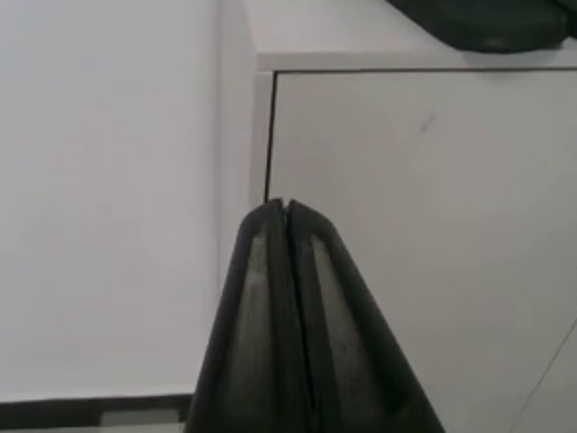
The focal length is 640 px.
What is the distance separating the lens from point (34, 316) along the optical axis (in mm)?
737

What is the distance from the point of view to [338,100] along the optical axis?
300mm

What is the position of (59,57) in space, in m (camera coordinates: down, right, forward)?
(-0.138, -0.200, 0.543)

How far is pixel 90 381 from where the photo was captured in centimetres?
83.3

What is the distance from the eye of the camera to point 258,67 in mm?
282

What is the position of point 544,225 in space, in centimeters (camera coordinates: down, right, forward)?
(0.5, 14.8, 38.5)

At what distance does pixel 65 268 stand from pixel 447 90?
518 millimetres

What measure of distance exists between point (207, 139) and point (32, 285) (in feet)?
0.916

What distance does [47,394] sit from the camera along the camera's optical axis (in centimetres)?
83.9

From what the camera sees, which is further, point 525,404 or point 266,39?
point 525,404

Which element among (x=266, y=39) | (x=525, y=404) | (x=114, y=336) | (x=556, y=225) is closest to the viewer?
(x=266, y=39)

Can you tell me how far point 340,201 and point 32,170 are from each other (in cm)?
38.7

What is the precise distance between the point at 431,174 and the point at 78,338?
0.576 m

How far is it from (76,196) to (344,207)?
0.380 metres

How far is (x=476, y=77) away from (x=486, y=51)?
0.051 ft

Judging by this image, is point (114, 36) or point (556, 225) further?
point (114, 36)

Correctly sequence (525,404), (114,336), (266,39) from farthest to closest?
(114,336) → (525,404) → (266,39)

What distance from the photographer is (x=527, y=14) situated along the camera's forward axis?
30.1 cm

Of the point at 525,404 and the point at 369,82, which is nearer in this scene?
the point at 369,82

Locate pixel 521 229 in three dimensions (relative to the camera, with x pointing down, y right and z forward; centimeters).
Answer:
(0.8, 13.4, 38.4)

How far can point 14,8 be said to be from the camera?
512 millimetres

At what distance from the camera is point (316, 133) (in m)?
0.310

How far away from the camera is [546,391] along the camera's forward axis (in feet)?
1.701
